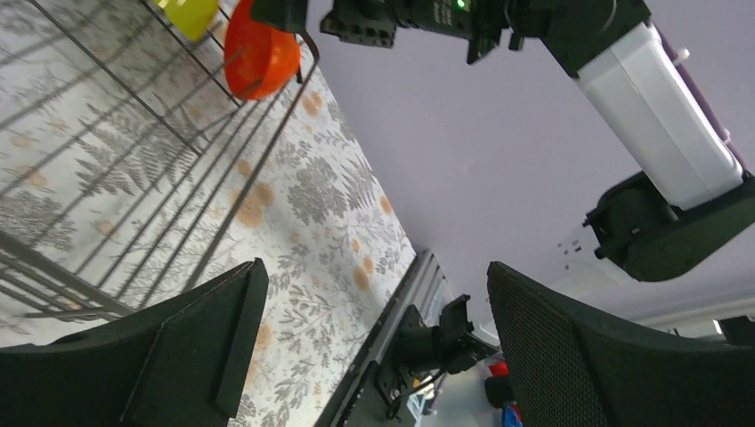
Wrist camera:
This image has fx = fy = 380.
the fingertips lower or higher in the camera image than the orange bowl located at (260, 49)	Lower
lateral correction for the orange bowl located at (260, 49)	Left
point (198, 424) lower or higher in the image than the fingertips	Lower
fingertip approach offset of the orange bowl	12 inches
